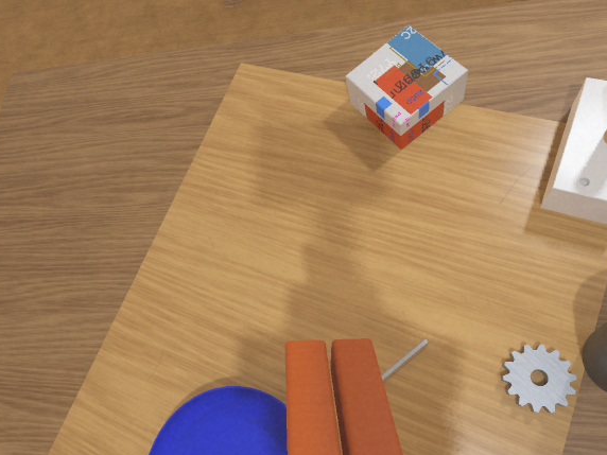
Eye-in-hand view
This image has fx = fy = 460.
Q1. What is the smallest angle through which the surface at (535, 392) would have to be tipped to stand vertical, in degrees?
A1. 90

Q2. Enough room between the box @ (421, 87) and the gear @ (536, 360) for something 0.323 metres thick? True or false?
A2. false

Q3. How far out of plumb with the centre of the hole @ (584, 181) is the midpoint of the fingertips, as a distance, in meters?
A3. 0.190

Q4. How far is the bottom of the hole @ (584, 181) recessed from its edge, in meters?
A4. 0.004

